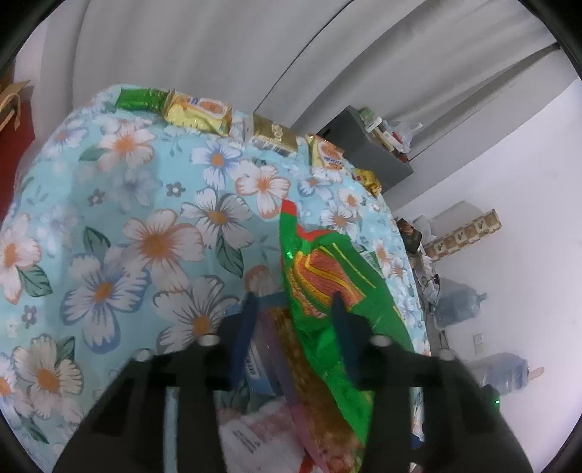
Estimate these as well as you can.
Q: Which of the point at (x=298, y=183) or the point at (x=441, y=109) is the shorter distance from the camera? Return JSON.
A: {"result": "point at (x=298, y=183)"}
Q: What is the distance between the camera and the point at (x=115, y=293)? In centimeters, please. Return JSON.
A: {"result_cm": 12.0}
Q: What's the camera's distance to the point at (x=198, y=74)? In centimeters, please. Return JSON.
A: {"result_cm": 66.7}
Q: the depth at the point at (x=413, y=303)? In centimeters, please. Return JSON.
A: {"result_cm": 34.1}
